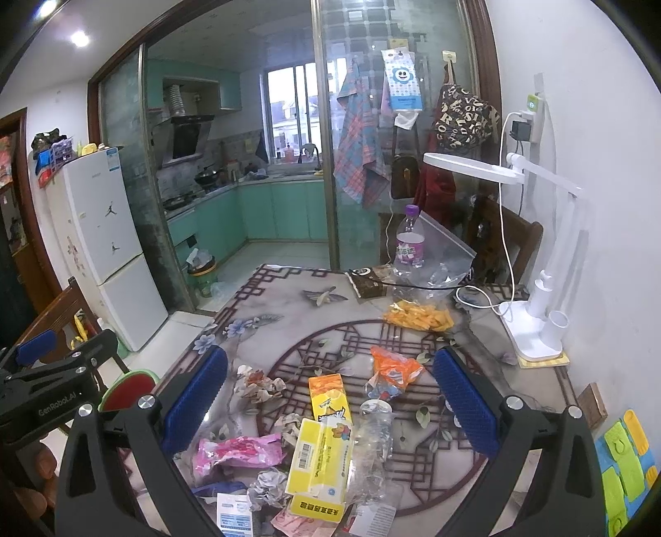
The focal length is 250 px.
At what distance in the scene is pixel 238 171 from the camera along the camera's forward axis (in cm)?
287.7

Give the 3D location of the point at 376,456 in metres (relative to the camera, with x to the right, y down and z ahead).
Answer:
(0.059, 0.235, 0.271)

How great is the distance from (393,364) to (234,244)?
271.7cm

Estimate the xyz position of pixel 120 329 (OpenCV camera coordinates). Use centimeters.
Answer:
(-149.6, 36.6, 131.8)

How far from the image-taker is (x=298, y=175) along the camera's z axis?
2.66 meters

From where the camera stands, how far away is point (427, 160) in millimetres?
341

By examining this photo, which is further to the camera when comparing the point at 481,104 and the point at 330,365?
the point at 481,104

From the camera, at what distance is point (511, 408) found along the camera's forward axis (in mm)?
60

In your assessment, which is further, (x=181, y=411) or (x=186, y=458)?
(x=186, y=458)

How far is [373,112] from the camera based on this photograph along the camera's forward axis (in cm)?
86.9

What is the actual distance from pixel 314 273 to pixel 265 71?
3238mm

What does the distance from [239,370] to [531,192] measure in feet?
3.01

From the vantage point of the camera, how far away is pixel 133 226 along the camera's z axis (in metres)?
1.39

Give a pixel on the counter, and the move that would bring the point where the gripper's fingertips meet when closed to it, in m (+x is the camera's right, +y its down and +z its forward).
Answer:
(289, 289), offset (-0.120, -0.004, 0.592)

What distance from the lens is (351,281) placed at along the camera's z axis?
27.62 inches

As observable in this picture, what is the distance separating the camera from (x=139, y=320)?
1.49m

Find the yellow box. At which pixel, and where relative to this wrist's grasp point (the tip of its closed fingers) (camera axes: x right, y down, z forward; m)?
[320,450], offset (-0.014, 0.181, 0.138)

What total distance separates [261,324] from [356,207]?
2.623 feet

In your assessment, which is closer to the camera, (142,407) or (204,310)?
(142,407)
